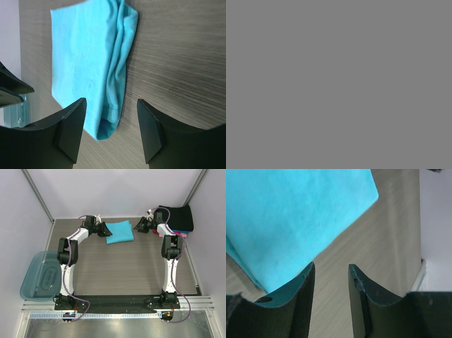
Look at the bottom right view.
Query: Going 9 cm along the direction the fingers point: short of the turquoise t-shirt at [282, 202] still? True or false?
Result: False
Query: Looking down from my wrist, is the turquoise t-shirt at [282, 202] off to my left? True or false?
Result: True
